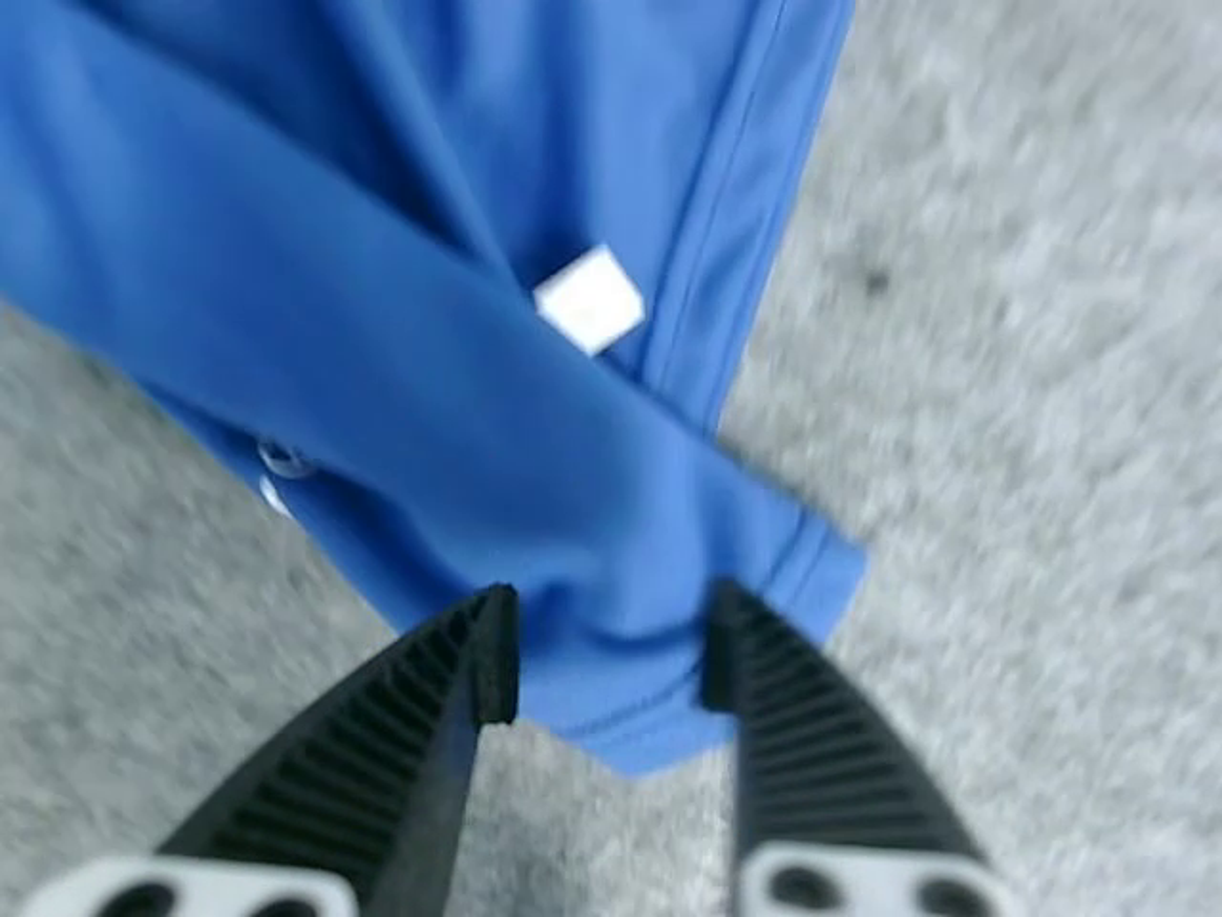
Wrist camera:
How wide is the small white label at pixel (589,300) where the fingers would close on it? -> Roughly 0.7 in.
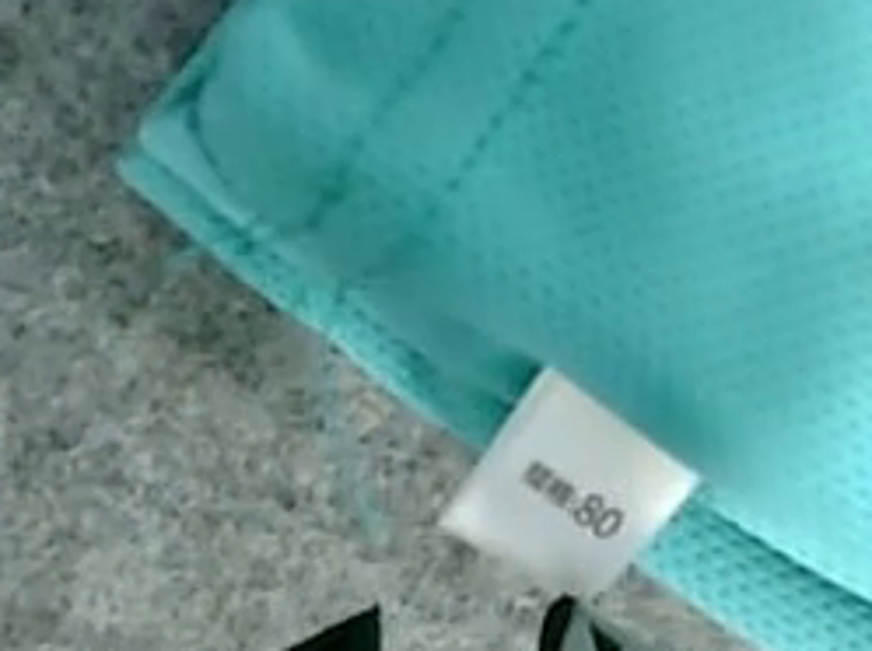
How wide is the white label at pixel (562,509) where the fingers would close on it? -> Roughly 0.6 in.
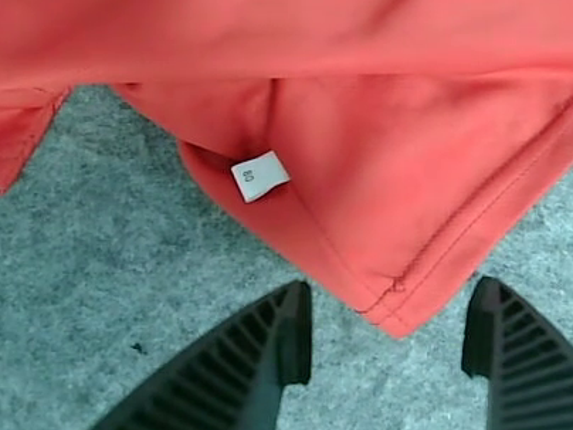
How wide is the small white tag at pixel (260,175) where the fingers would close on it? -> Roughly 0.6 in.
